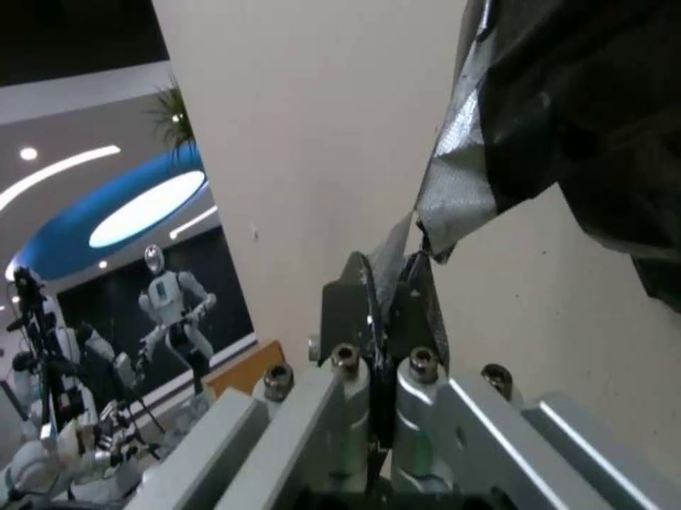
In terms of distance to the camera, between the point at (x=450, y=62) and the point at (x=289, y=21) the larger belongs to the point at (x=289, y=21).
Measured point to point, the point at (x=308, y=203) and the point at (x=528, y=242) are 643 mm apart.
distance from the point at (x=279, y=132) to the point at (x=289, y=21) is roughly 264 mm
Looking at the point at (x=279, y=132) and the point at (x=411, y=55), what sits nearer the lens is the point at (x=411, y=55).
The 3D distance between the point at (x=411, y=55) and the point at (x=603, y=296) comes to 373 mm.
